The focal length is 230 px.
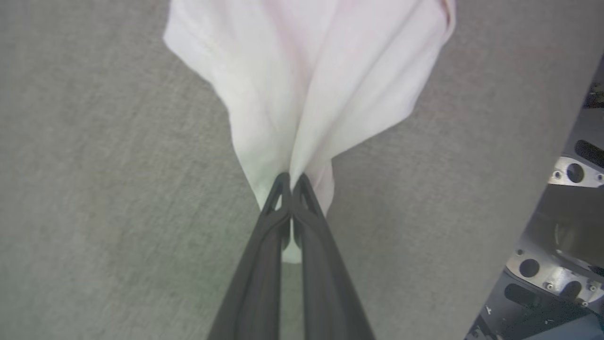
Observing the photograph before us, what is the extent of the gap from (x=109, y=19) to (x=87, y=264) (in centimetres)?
12.2

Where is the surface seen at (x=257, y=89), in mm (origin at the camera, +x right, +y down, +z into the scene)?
(-19, -34, 105)

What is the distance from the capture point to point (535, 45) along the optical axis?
0.357ft

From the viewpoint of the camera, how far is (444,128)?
0.360 ft

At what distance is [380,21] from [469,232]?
0.110 meters

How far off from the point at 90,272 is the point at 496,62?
228 millimetres

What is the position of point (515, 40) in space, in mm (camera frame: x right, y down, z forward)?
(108, -62, 109)

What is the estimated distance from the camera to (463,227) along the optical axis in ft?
0.370

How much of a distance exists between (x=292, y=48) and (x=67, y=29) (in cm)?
11.7

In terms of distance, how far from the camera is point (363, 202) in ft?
0.361

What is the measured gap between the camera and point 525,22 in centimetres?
10.9

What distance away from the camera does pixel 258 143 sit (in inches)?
4.15

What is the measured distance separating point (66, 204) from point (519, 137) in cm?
22.9

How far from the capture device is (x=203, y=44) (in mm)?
105

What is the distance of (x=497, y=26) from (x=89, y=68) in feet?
0.665

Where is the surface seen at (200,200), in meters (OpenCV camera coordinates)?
(-0.047, 0.018, 0.109)

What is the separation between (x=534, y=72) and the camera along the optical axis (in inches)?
4.29

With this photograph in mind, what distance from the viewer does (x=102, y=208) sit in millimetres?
110
